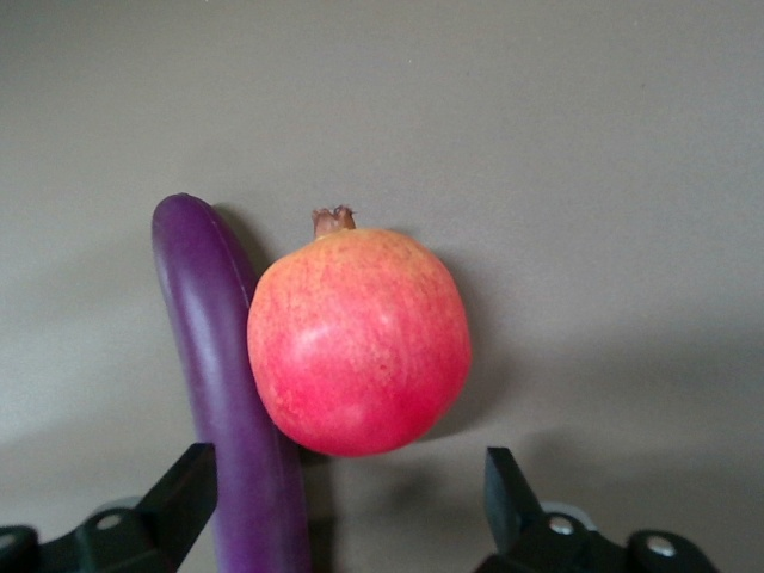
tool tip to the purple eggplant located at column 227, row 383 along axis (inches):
0.7
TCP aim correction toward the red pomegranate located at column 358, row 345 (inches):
right: 0.1, up: 1.8
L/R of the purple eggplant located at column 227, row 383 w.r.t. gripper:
left
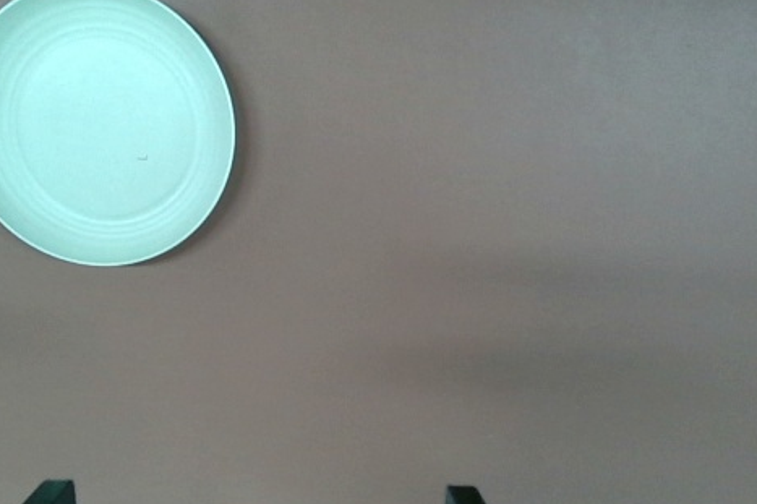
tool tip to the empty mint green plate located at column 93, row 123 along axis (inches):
15.0
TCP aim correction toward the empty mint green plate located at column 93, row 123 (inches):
left: 6.5, up: 5.4
